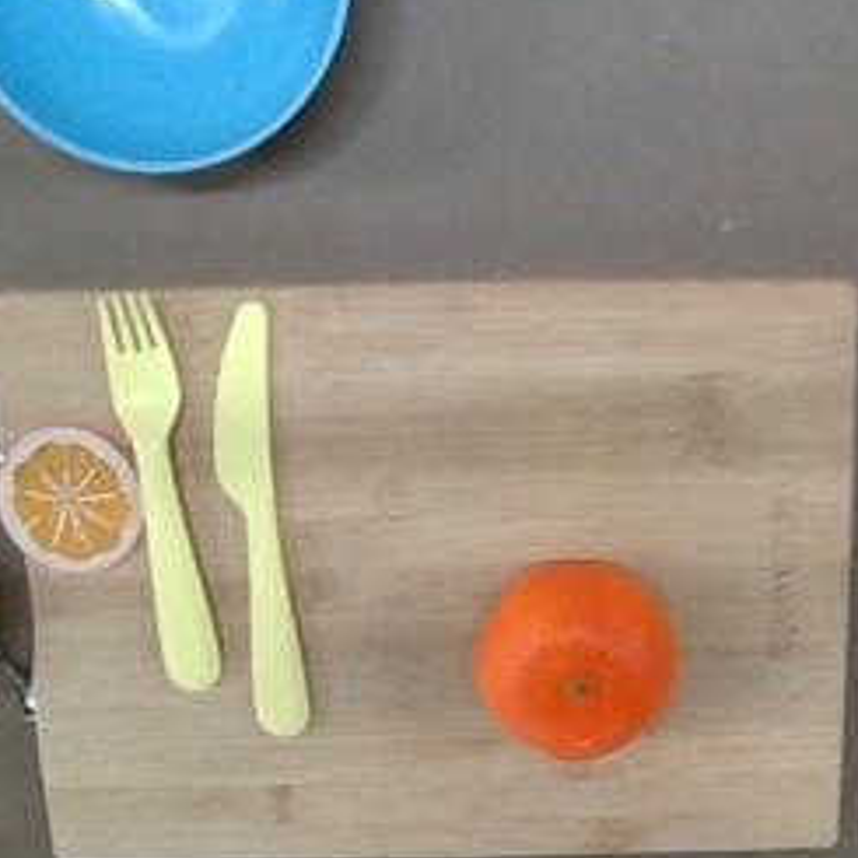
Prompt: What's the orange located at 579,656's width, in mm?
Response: Roughly 74 mm

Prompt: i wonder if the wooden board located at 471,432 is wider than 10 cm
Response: Yes

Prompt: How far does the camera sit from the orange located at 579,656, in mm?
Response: Roughly 488 mm

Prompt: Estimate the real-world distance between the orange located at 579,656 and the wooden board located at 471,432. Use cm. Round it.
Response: Roughly 10 cm

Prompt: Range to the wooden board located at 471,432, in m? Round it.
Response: Roughly 0.52 m

